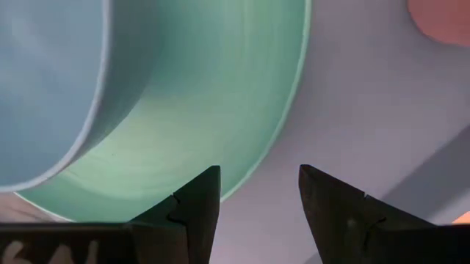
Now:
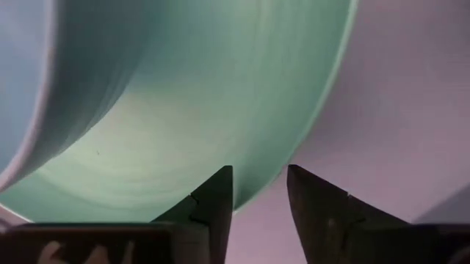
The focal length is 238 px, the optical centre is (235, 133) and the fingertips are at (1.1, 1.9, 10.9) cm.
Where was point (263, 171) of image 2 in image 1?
[247, 161]
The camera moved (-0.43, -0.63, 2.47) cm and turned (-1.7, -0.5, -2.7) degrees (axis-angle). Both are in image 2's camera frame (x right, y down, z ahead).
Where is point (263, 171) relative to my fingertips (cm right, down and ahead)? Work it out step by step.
Same point in image 1: (247, 161)
Lens distortion: small
Without the rotation = (247, 161) rotated by (1.7, 0.5, 2.7) degrees = (248, 154)
Parallax in y = 154 − 171 = -17 px
Pixels from centre = 154 − 133 = 21 px
Depth = (focal length × move down − pixels from centre × move ahead) / parallax = (238 × (-0.63) − 21 × 2.47) / (-17) = (-149.94 − 51.87) / (-17) = -201.81 / (-17) = 11.9 cm
Right of the camera = (x − centre x) × depth / focal length = (263 − 235) × 11.9 / 238 = 1.4 cm
Down from the camera = (y − centre y) × depth / focal length = (171 − 133) × 11.9 / 238 = 1.9 cm
From the fingertips = (right, down, depth) − fingertips = (1.4, 1.9, 11.9) − (1.1, 1.9, 10.9) = (0.3, 0.0, 1.0) cm
Between the fingers? maybe
